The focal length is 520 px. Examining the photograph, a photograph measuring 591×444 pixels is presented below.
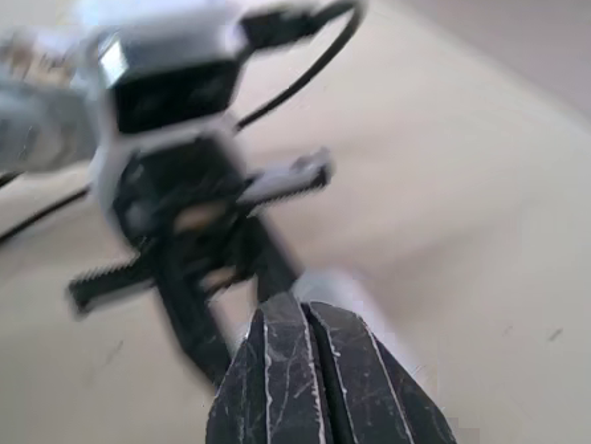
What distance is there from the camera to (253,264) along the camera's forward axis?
18.8cm

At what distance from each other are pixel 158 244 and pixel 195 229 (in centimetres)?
1.5

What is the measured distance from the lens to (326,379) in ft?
0.227

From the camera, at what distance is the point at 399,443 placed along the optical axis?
0.060 metres

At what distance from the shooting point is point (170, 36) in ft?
0.495

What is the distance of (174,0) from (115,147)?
0.058 metres

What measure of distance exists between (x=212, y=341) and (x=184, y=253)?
3.9 cm

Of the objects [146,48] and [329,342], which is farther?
[146,48]

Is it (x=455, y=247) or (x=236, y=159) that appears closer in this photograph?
(x=236, y=159)

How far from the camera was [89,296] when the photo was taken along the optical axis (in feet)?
0.627

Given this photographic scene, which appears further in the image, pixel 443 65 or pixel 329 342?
pixel 443 65

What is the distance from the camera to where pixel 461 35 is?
40.0 centimetres

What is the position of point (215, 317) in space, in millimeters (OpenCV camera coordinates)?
(-27, 32, 172)

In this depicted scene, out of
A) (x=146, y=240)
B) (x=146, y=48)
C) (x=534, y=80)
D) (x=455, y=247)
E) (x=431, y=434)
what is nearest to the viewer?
(x=431, y=434)

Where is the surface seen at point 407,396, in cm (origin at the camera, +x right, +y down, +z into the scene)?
(1.5, 2.3, 6.7)

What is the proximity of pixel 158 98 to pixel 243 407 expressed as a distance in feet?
0.396

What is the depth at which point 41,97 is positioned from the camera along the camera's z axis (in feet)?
0.777

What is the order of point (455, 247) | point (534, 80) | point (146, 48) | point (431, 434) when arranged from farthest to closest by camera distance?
1. point (534, 80)
2. point (455, 247)
3. point (146, 48)
4. point (431, 434)

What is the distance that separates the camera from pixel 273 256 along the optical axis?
7.33 inches

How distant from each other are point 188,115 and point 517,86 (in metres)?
0.258

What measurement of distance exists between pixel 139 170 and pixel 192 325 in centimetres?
5.8

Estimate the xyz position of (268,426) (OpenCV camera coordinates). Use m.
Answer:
(-0.003, 0.024, 0.060)

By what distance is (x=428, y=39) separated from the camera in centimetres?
40.2
